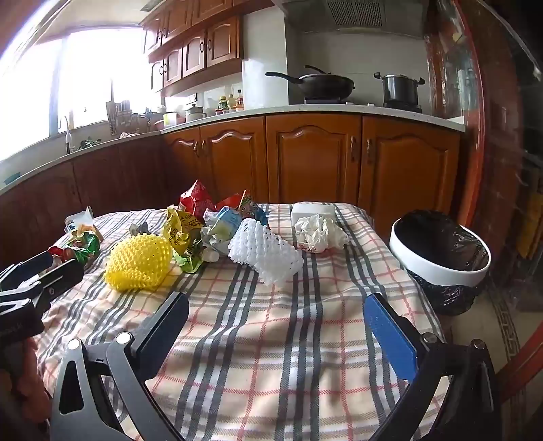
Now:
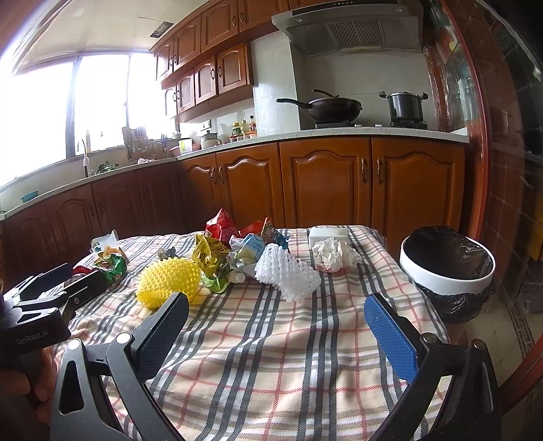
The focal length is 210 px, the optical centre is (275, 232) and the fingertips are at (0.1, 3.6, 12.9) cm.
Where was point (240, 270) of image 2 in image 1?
[213, 248]
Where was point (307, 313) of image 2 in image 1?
[287, 300]
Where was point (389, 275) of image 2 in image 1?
[379, 259]
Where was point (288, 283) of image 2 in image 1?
[267, 264]
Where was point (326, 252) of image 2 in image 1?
[310, 230]
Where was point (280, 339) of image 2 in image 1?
[255, 330]
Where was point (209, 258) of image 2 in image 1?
[180, 234]
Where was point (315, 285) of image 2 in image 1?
[297, 267]
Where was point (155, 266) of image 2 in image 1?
[124, 244]
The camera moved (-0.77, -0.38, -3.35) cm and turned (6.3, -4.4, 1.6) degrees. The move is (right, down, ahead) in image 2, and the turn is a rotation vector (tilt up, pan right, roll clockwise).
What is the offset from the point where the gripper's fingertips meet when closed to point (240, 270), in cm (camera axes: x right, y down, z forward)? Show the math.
Match in image 1: (213, 248)
Lens distortion: small
With the camera's turn undone = (213, 248) rotated by (-6.3, 4.4, -1.6) degrees = (230, 272)
Shift in x = 230 - 240 = -10 px
Pixels from centre = 230 - 275 = -45 px
Depth = (focal length * move right - pixels from centre * move ahead) / shift = (210 * (-0.77) - (-45) * (-3.35)) / (-10) = (-161.7 - 150.75) / (-10) = -312.45 / (-10) = 31.2 cm
Right of the camera: about -5.4 cm
Down from the camera: about 5.7 cm
Offset = (right, down, depth) - fingertips = (-5.4, 5.7, 31.2) - (0.1, 3.6, 12.9) = (-5.5, 2.1, 18.3) cm
If I closed now, would that point be between the fingertips? no
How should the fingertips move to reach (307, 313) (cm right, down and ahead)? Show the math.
Match in image 1: (287, 300)
Lens distortion: too large to triangulate
Depth by eye: about 24.7 cm
Right of the camera: about 4.1 cm
Down from the camera: about 10.1 cm
Offset = (right, down, depth) - fingertips = (4.1, 10.1, 24.7) - (0.1, 3.6, 12.9) = (4.0, 6.5, 11.8) cm
If I closed now, would that point be between the fingertips? no
